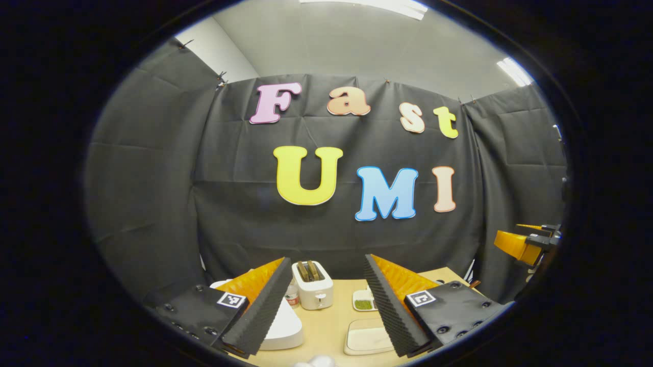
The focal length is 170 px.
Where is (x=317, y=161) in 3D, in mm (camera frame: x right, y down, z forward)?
(-48, -140, 850)

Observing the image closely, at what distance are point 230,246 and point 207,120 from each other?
0.957m

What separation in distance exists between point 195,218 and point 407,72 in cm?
284.2

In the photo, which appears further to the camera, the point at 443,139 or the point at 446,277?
the point at 443,139

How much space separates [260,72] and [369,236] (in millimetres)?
2796

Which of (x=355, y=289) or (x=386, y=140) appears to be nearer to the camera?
(x=355, y=289)

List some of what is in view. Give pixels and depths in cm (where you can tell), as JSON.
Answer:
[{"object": "wooden table", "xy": [331, 326]}, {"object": "white toaster", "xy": [312, 291], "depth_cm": 47.0}, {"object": "pale tray", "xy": [368, 339]}, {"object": "small jar", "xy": [292, 295], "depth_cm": 49.5}]

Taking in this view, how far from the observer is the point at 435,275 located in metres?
0.664

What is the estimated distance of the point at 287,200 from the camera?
0.832 metres

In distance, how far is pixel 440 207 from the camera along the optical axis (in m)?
0.832

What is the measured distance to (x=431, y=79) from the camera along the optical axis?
1427 mm

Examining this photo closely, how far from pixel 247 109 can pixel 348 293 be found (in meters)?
1.308

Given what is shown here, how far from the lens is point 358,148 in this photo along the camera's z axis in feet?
2.806

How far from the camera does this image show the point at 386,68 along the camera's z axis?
5.016 ft

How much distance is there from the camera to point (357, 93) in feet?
2.831

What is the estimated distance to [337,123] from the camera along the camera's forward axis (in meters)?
0.856

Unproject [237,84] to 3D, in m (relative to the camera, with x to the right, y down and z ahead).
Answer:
(-0.663, -0.852, 0.850)
